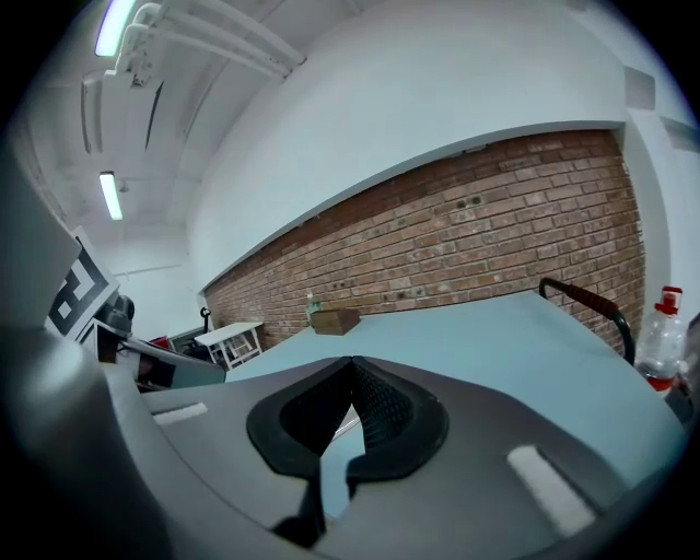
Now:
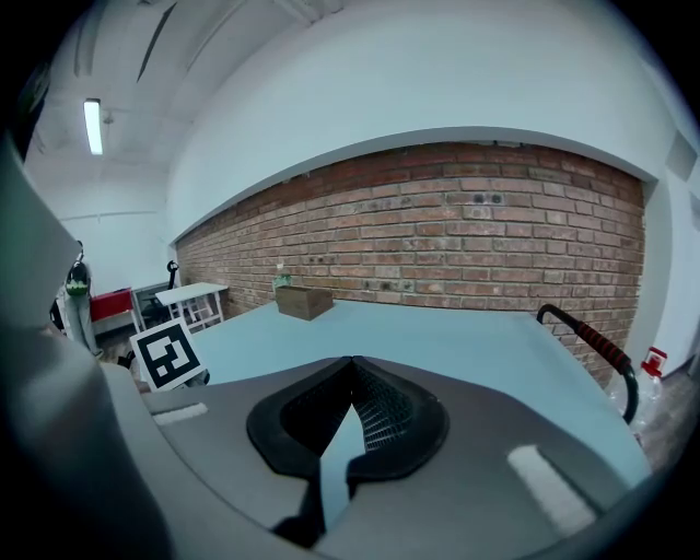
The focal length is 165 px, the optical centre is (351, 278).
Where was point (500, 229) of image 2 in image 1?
[486, 224]
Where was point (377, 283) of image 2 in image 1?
[394, 295]
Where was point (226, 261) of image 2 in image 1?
[258, 300]
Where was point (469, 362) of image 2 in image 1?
[475, 340]
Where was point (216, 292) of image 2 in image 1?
[252, 329]
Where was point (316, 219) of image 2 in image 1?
[332, 251]
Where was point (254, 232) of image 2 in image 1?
[280, 271]
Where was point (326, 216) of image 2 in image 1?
[340, 247]
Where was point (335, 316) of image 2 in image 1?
[362, 329]
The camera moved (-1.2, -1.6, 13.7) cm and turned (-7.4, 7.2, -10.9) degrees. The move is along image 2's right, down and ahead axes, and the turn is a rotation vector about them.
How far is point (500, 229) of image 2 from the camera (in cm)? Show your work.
In image 1: (486, 224)
Lens distortion: too large to triangulate
Depth by eye ≈ 47.8 cm
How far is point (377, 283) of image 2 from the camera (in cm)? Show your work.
In image 1: (394, 295)
Lens distortion: small
Corrected for the turn = (394, 295) rotated by (7.4, -7.2, 10.9) degrees = (370, 279)
Shift in x = 370 - 377 = -7 px, too small to triangulate
Depth by eye ≈ 72.6 cm
